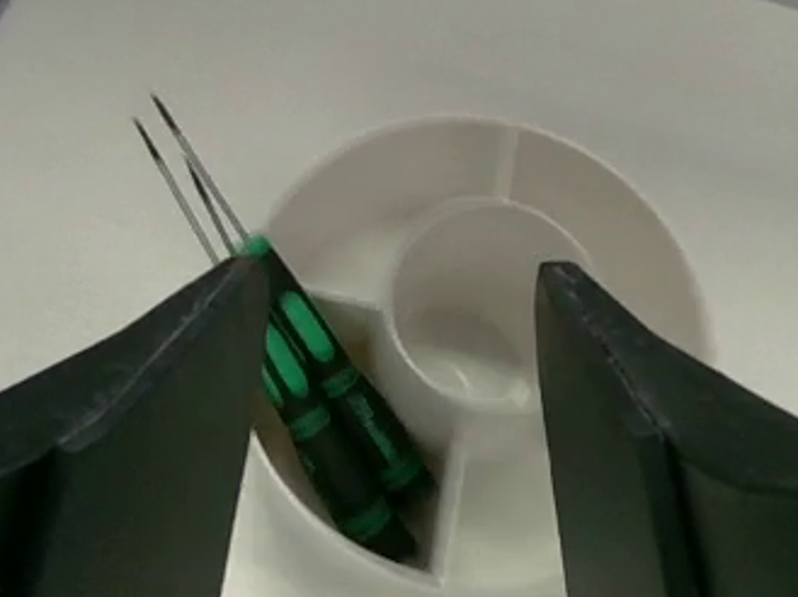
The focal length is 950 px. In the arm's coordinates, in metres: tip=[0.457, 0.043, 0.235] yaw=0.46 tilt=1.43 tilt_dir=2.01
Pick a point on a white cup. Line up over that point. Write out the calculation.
White cup: pixel (639, 214)
Where the gripper would land: (339, 485)
Error right in the picture ≈ 0.091 m
Error up in the picture ≈ 0.084 m
Picture right, in the arm's axes = (cos(yaw), sin(yaw)) = (cos(0.46), sin(0.46)) = (0.896, 0.444)
Picture up, in the arm's axes = (-sin(yaw), cos(yaw)) = (-0.444, 0.896)
Move = error right × picture right + error up × picture up = 0.091 × (0.896, 0.444) + 0.084 × (-0.444, 0.896) = (0.044, 0.116) m
New position = tip + move = (0.457, 0.043) + (0.044, 0.116) = (0.501, 0.159) m
Distance to move = √(0.044² + 0.116²) = 0.124 m
Lined up before moving (within 0.02 m)? 0.124 ≥ 0.02, so no
